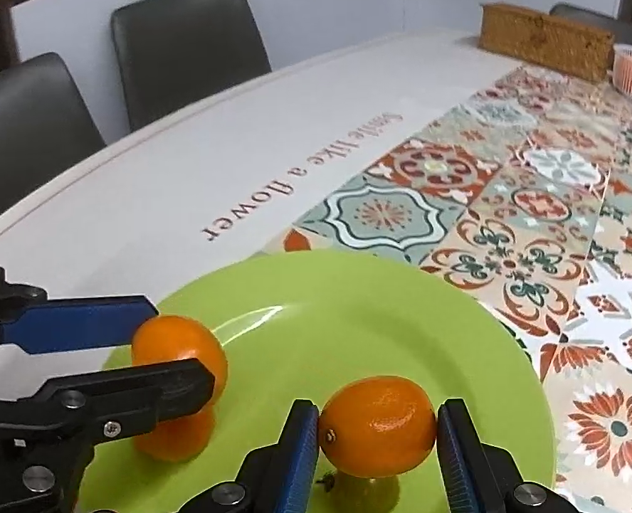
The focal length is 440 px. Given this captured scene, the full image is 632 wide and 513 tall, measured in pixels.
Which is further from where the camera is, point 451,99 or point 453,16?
point 453,16

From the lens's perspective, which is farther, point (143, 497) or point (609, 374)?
point (609, 374)

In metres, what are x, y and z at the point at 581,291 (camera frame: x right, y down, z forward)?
(0.174, 0.021, 0.251)

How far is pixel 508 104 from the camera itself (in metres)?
0.514

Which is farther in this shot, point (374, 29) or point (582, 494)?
point (374, 29)

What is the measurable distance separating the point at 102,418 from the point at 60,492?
0.029 meters

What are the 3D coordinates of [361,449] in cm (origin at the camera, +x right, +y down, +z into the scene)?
(1.1, 5.1, 10.8)

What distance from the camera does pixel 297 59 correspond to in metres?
1.324

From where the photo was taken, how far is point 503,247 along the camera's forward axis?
29.0 cm

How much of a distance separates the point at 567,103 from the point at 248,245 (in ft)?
1.678

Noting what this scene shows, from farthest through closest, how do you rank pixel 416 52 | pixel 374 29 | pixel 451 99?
pixel 374 29 > pixel 416 52 > pixel 451 99

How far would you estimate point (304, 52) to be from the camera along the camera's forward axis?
1.335 meters

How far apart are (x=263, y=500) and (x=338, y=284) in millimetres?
174

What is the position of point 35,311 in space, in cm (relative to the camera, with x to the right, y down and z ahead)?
(-9.6, 1.6, 12.6)

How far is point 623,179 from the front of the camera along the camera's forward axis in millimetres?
366

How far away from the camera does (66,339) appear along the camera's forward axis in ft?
0.447

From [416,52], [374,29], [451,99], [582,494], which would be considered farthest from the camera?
[374,29]

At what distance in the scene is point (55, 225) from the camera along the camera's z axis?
0.359 m

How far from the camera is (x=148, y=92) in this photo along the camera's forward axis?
86.9 cm

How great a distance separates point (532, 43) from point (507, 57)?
60mm

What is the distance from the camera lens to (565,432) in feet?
0.584

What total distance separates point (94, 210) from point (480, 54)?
71.2 cm

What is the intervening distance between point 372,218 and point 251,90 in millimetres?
358
